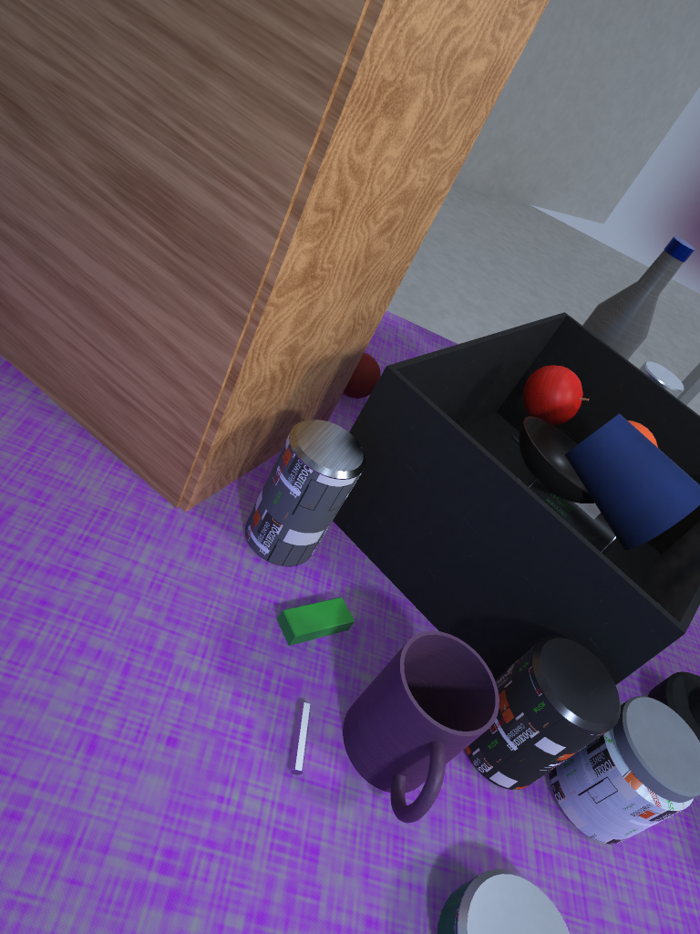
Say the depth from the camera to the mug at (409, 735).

424 millimetres from the camera.

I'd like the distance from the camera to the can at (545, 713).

Estimated at 450 millimetres.

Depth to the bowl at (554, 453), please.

The bowl at (554, 453) sits about 739 millimetres away.

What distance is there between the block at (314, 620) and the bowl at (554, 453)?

Looks like 363 millimetres.

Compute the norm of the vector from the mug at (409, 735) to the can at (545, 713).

approx 100 millimetres

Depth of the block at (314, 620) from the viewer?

The camera is 527 millimetres from the block at (314, 620).

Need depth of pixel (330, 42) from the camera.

About 347 millimetres from the camera.

